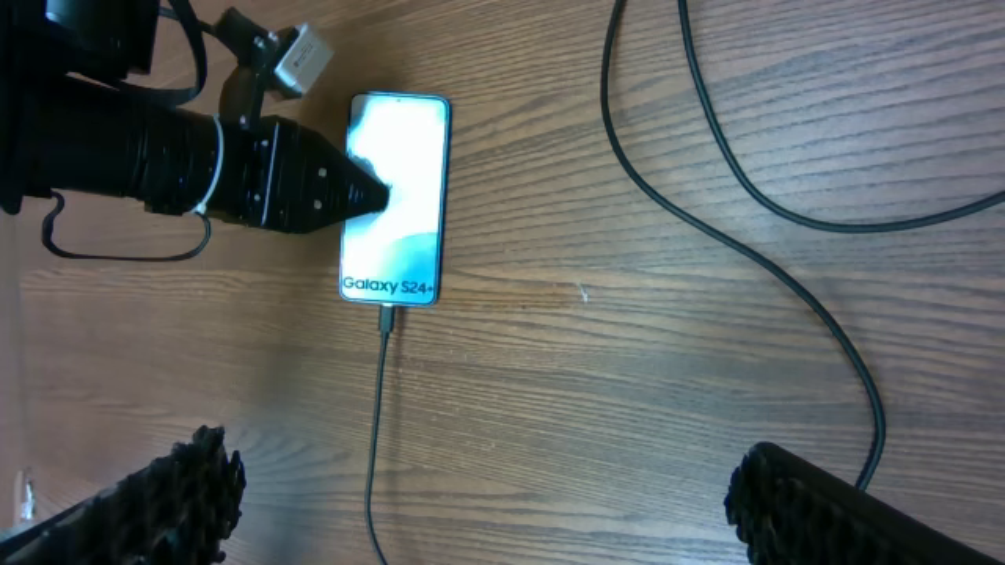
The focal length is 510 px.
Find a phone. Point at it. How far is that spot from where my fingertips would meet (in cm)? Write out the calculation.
Where the fingertips would meet: at (496, 467), depth ≈ 9.5 cm
Phone: at (399, 123), depth ≈ 38.7 cm
Ahead = object depth - fingertip depth = 38.7 - 9.5 = 29.2 cm
Right of the fingertips ≈ -7.5 cm
Down from the fingertips ≈ -15.4 cm
Total distance = √(ahead² + right² + down²) = √(29.2² + (-7.5)² + (-15.4)²) = 33.9 cm
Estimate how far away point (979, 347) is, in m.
0.252
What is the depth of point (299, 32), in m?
0.310
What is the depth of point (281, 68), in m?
0.305
